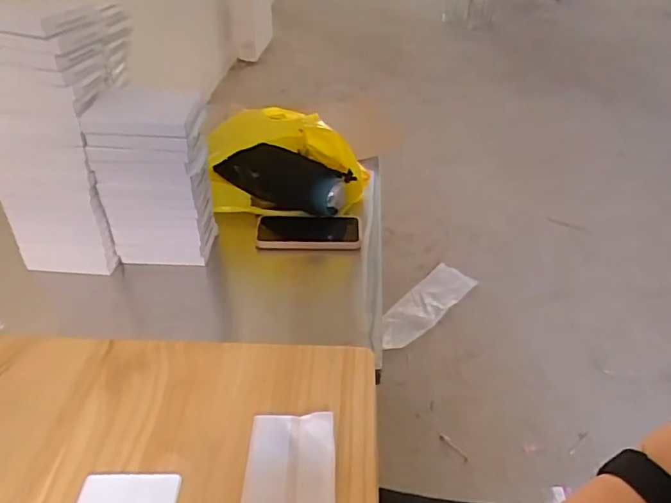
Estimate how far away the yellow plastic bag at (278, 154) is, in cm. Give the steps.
Edges: (208, 164), (367, 169)
True span: about 26.0 cm
Span in pixels = sqrt((367 - 208)^2 + (169 - 164)^2) = 159 px
Focal length: about 510 px
Depth = focal length * true span / span in pixels = 510 * 26.0 / 159 = 83.4 cm
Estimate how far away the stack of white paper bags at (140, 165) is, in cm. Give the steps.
Edges: (147, 89), (147, 264)
True span: about 24.0 cm
Span in pixels = 264 - 89 = 175 px
Depth = focal length * true span / span in pixels = 510 * 24.0 / 175 = 69.9 cm
